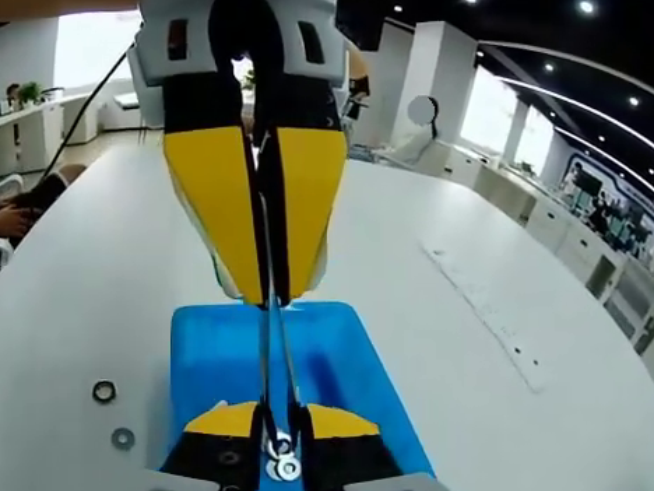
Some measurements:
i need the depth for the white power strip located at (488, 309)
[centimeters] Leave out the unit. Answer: 35.3
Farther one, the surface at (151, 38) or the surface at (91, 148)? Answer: surface at (91, 148)
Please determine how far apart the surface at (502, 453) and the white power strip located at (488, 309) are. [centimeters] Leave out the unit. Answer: 21.1
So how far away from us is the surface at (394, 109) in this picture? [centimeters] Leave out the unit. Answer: 434.2
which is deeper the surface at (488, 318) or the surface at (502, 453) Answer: surface at (488, 318)
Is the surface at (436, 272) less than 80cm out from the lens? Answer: Yes
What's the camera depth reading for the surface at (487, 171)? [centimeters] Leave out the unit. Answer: 270.8
